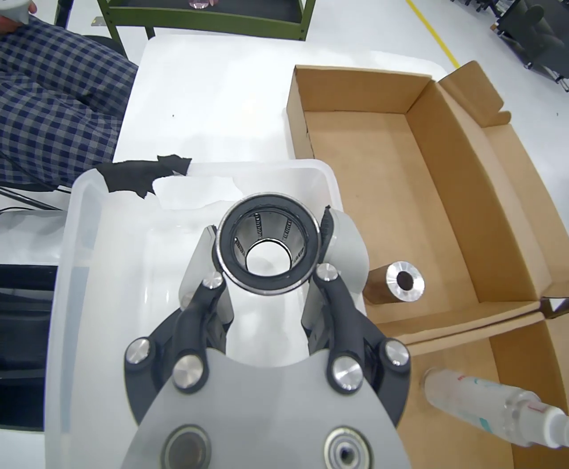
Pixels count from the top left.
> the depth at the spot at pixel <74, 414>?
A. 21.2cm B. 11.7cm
B. 11.7cm
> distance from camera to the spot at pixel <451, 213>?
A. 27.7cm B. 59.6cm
A. 27.7cm
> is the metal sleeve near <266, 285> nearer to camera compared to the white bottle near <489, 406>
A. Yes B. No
A. Yes
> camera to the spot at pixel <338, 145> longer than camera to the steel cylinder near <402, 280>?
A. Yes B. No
A. Yes
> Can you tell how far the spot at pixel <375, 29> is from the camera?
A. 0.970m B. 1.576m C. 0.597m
B. 1.576m
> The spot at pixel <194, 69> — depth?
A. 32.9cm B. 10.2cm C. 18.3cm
A. 32.9cm
